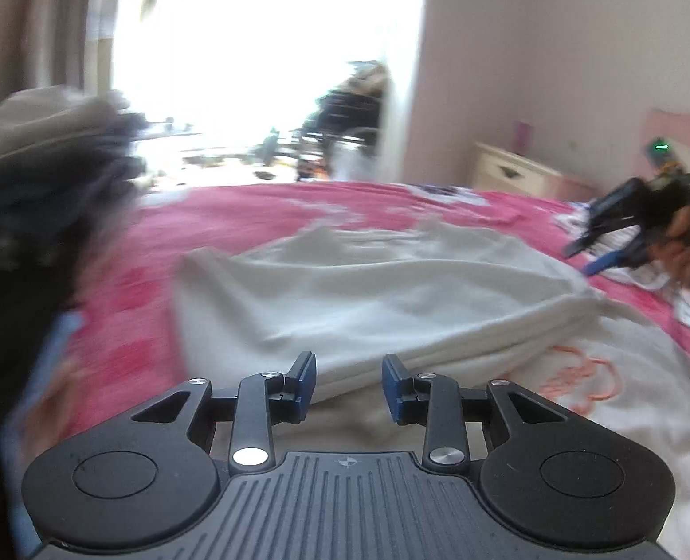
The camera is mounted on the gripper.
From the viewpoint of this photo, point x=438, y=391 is 89mm away.
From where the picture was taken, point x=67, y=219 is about 218mm away.
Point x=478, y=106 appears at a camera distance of 1520mm.
